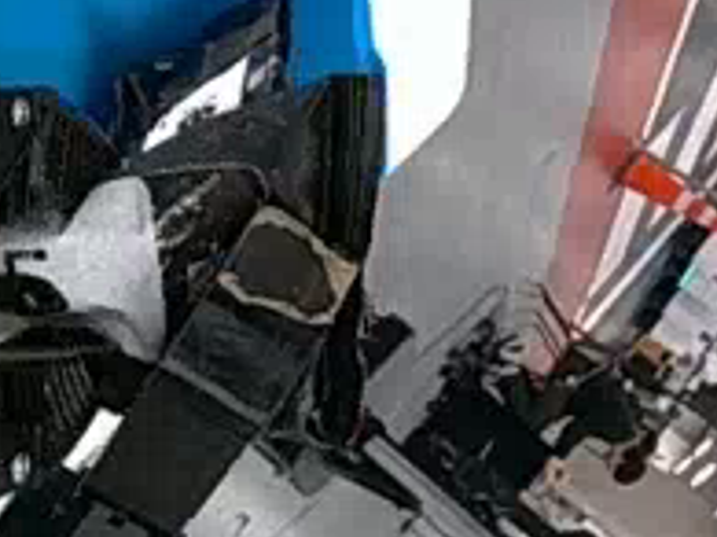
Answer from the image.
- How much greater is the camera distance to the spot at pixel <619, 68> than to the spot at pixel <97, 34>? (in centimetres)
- 327 centimeters
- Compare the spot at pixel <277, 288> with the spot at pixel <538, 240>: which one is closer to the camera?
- The spot at pixel <277, 288>
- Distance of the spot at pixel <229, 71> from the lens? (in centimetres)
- 41 centimeters
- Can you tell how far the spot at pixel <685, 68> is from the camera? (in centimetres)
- 448 centimeters
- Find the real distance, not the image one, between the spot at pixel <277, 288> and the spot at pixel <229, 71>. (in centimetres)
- 27 centimeters
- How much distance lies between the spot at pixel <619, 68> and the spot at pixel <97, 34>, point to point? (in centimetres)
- 362 centimeters
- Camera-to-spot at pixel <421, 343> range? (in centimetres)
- 398 centimeters
